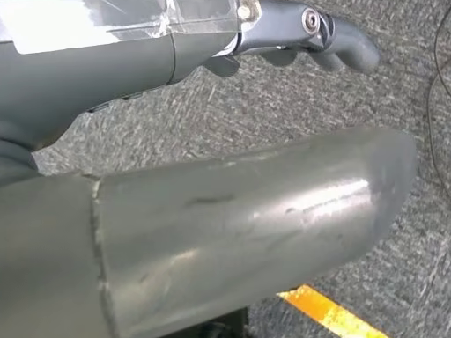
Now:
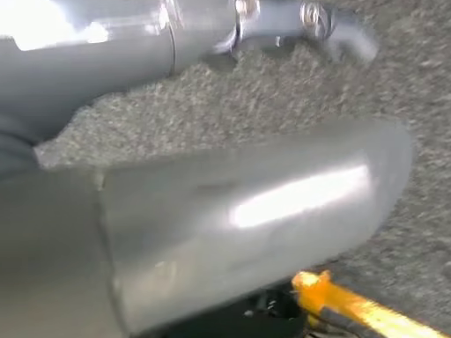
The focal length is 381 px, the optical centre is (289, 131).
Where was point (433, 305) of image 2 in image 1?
out of view
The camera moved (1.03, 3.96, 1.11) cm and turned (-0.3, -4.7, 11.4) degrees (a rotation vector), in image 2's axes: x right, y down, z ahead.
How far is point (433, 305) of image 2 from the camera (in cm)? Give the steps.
Match in image 1: out of view, so can't triangulate
Depth by eye: about 52.2 cm
